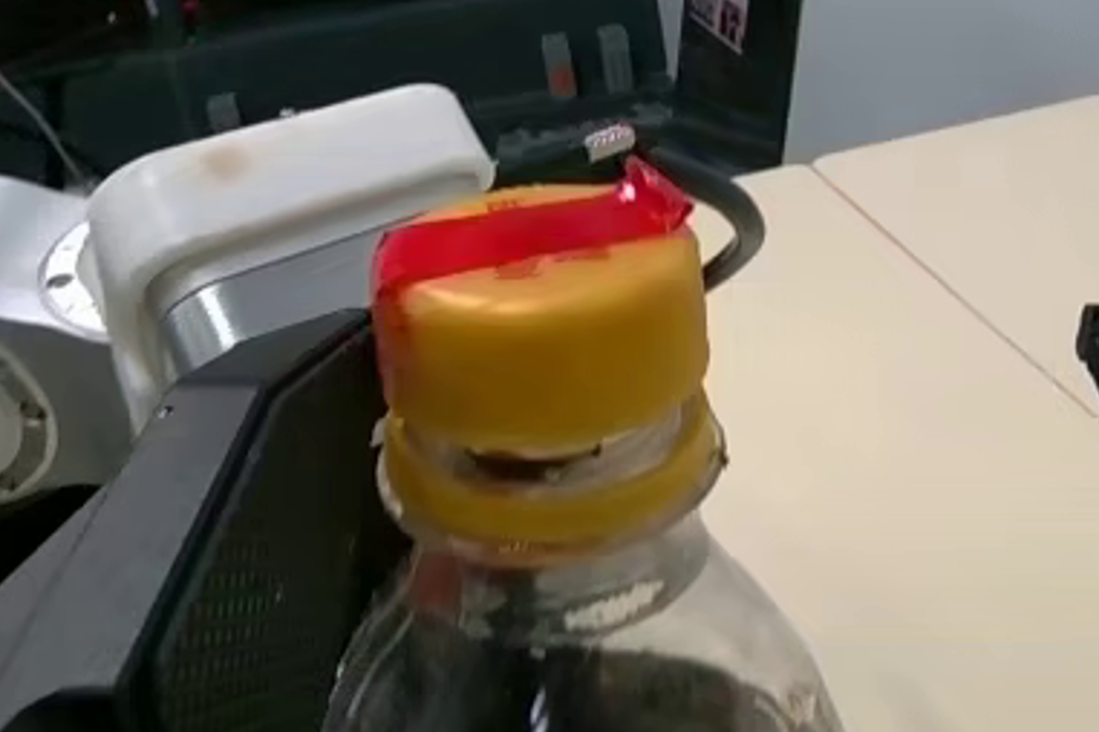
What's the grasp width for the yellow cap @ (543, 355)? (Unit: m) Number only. 0.014
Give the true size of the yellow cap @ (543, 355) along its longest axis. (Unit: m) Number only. 0.026
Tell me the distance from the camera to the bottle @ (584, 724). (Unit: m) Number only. 0.096
